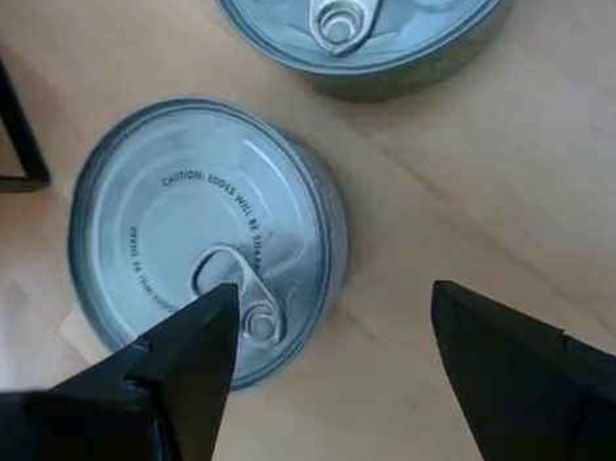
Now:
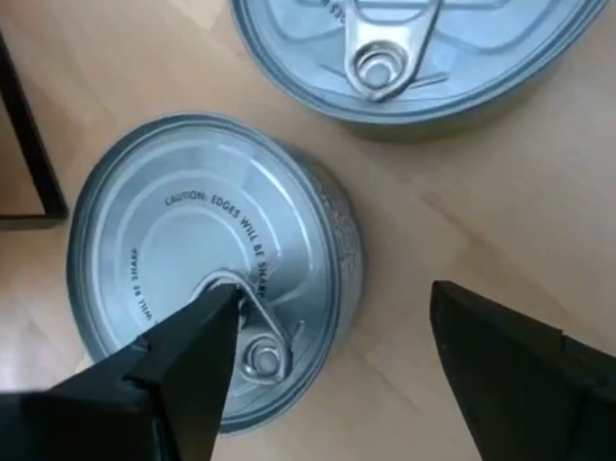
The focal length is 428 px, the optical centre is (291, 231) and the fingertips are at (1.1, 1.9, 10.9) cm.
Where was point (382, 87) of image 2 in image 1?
[342, 42]
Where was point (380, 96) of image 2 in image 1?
[342, 50]
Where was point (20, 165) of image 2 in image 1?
[0, 129]
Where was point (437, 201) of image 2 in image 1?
[405, 159]
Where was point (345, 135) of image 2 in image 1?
[312, 95]
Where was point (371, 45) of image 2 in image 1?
[332, 4]
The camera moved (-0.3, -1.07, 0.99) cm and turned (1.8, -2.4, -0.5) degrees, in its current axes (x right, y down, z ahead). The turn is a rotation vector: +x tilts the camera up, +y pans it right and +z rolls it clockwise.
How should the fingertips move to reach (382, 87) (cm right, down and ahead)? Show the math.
Match in image 1: (342, 42)
Lens distortion: small
Corrected for the turn = (342, 42) rotated by (-1.8, 2.4, 0.5) degrees = (361, 57)
Shift in y = 57 - 87 = -30 px
Pixels from centre = 57 - 231 = -174 px
Depth = (focal length × move down - pixels from centre × move ahead) / shift = (428 × (-1.07) - (-174) × 0.99) / (-30) = (-457.96 - (-172.26)) / (-30) = -285.7 / (-30) = 9.5 cm
Right of the camera = (x - centre x) × depth / focal length = (382 - 291) × 9.5 / 428 = 2.0 cm
Down from the camera = (y - centre y) × depth / focal length = (87 - 231) × 9.5 / 428 = -3.2 cm
Offset = (right, down, depth) - fingertips = (2.0, -3.2, 9.5) - (1.1, 1.9, 10.9) = (0.9, -5.1, -1.4) cm
Between the fingers? no
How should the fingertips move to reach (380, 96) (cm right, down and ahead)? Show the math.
Match in image 1: (342, 50)
Lens distortion: small
Corrected for the turn = (342, 50) rotated by (-1.8, 2.4, 0.5) degrees = (361, 65)
Shift in y = 65 - 96 = -31 px
Pixels from centre = 65 - 231 = -166 px
Depth = (focal length × move down - pixels from centre × move ahead) / shift = (428 × (-1.07) - (-166) × 0.99) / (-31) = (-457.96 - (-164.34)) / (-31) = -293.62 / (-31) = 9.5 cm
Right of the camera = (x - centre x) × depth / focal length = (380 - 291) × 9.5 / 428 = 2.0 cm
Down from the camera = (y - centre y) × depth / focal length = (96 - 231) × 9.5 / 428 = -3.0 cm
Offset = (right, down, depth) - fingertips = (2.0, -3.0, 9.5) - (1.1, 1.9, 10.9) = (0.9, -4.9, -1.4) cm
Between the fingers? no
